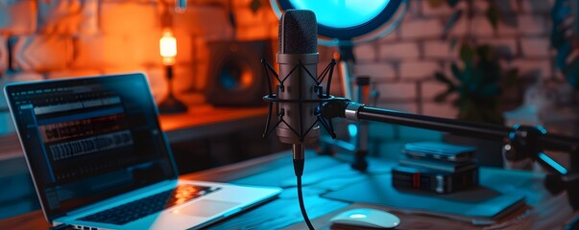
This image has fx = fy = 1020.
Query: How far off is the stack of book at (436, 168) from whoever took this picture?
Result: roughly 173.1 centimetres
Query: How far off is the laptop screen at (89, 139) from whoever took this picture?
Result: roughly 164.1 centimetres
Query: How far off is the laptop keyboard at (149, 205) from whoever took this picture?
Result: roughly 159.6 centimetres
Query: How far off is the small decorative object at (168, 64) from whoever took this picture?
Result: roughly 286.6 centimetres
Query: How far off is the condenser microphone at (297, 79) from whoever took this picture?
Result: roughly 141.8 centimetres
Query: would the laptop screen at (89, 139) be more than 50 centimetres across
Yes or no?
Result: no
